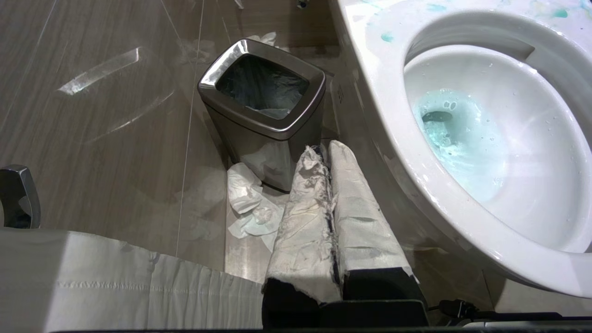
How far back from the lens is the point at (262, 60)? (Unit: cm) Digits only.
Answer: 63.5
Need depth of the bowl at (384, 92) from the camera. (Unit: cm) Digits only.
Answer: 42.1
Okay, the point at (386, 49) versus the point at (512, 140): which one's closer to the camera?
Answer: point at (386, 49)
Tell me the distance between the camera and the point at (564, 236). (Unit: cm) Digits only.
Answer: 40.9
